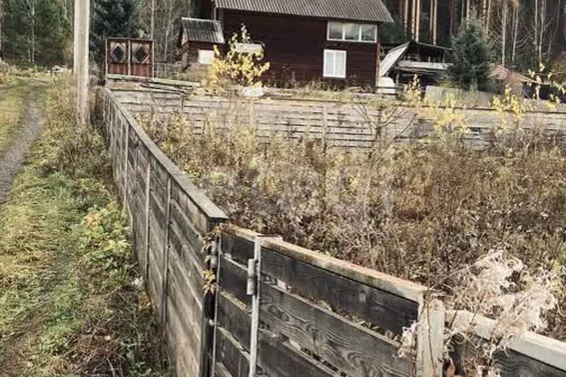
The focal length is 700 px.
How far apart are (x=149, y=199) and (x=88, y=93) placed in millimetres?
11914

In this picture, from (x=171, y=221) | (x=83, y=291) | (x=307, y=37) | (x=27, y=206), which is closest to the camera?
(x=171, y=221)

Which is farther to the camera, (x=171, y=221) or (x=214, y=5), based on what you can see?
(x=214, y=5)

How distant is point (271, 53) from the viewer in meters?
40.3

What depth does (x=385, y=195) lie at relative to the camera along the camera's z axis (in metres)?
6.96

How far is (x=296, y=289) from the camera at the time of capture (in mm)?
2491

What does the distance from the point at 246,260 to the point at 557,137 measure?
11.8m

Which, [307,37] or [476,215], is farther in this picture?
[307,37]

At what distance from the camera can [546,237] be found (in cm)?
828

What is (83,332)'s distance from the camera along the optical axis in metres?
5.21

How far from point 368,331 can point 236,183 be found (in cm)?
531

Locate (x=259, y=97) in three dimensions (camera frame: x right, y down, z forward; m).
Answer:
(-0.55, -2.13, 16.46)

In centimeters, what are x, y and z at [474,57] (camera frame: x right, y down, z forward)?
(1177, -807, 4273)

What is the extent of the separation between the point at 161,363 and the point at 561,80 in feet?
171

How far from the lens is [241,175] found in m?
7.83

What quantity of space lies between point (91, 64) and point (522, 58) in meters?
40.9

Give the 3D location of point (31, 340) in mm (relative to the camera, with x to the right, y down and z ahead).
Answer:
(-1876, 1137, 5252)

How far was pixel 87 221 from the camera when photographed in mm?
8414

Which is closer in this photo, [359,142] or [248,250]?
[248,250]

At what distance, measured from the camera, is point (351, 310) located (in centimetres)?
205

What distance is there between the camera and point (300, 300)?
241 centimetres

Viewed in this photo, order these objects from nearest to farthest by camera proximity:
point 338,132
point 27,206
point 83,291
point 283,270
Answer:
1. point 283,270
2. point 83,291
3. point 27,206
4. point 338,132

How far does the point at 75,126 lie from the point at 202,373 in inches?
487
